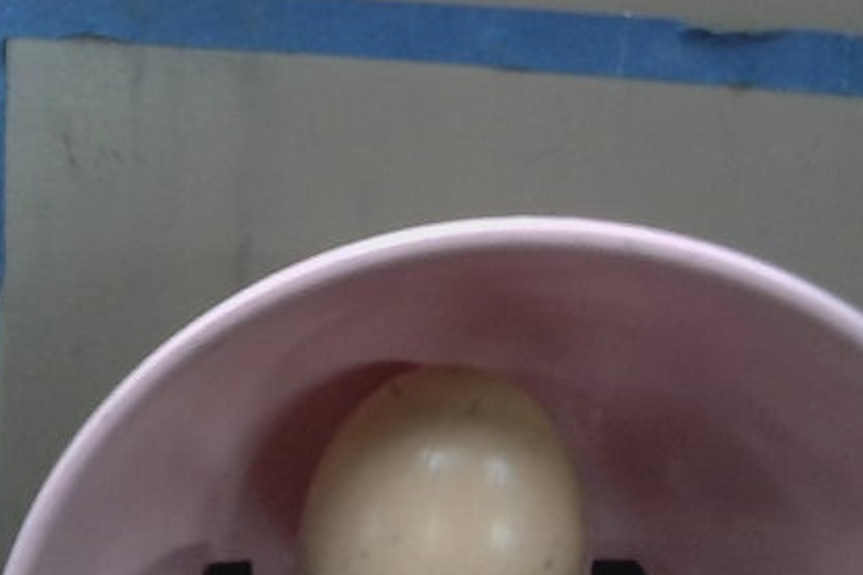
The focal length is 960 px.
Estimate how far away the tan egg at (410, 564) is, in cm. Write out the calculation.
Actual size ≈ 4.1 cm
Endpoints: (301, 564), (582, 564)
Apparent size = 582 - 301 = 281 px
Depth = focal length * actual size / apparent size = 960 * 4.1 / 281 = 14.0 cm
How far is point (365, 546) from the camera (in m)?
0.135
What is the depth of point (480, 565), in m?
0.131
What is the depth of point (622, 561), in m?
0.146
